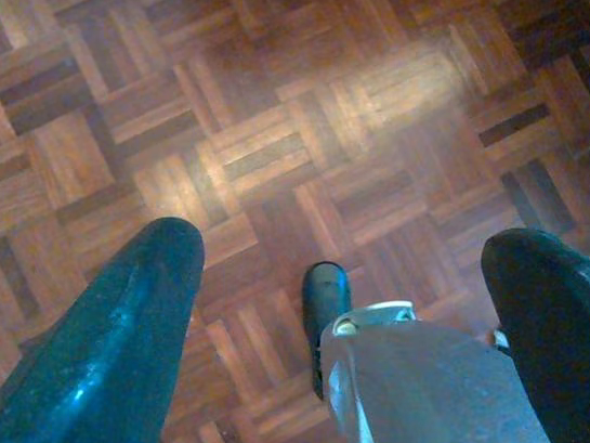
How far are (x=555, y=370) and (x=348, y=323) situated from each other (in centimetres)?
29.0

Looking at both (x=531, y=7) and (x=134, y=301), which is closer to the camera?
(x=134, y=301)

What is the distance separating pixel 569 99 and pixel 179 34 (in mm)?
630

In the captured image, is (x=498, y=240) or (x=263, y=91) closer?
(x=498, y=240)

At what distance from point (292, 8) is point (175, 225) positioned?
2.206 feet

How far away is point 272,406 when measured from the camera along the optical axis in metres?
0.648

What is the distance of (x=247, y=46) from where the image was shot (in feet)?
2.206

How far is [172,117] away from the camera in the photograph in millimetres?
669

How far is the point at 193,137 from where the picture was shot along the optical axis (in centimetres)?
66.6

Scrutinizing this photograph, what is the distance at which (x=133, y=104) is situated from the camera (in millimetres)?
671

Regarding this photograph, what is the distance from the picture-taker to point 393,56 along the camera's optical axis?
2.208 feet

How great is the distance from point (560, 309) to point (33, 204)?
74.1 centimetres

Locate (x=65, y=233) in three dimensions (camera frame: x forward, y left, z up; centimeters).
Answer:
(66.2, 34.6, -1.8)

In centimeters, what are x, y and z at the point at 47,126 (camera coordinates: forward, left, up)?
(67.1, 37.8, 14.5)

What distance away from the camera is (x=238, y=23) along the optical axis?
26.56 inches

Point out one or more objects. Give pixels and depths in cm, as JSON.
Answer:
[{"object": "parquet floor", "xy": [290, 124], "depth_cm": 66.7}]

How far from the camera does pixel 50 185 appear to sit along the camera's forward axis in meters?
0.667

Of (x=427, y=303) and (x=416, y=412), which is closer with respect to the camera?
(x=416, y=412)
